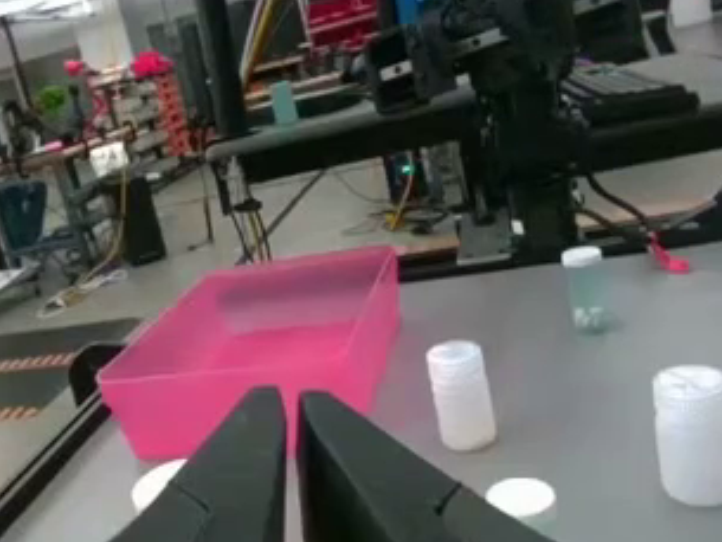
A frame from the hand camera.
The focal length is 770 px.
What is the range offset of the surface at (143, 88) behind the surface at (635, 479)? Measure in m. The additional distance from the camera to the surface at (143, 88), beyond the surface at (635, 479), is 3.470 metres.
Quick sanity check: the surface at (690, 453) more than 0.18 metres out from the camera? Yes
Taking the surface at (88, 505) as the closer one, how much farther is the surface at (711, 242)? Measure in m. The extra depth of the surface at (711, 242) over the surface at (88, 505) is 0.178 metres.
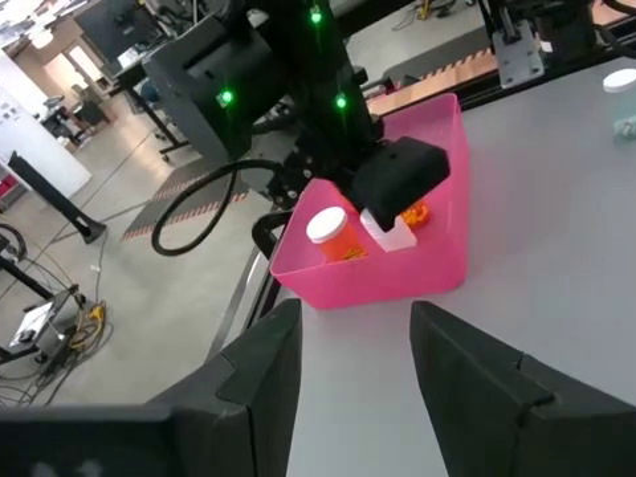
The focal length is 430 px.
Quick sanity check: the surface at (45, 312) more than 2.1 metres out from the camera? Yes
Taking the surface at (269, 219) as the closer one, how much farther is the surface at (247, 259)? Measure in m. The extra depth of the surface at (247, 259) over the surface at (269, 219) is 1.694 metres.
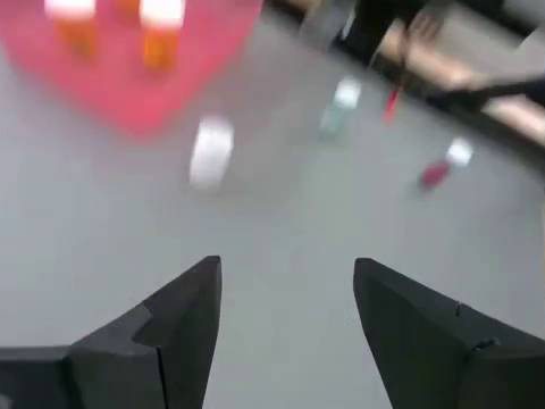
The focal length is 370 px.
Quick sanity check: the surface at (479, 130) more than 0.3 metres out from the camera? Yes
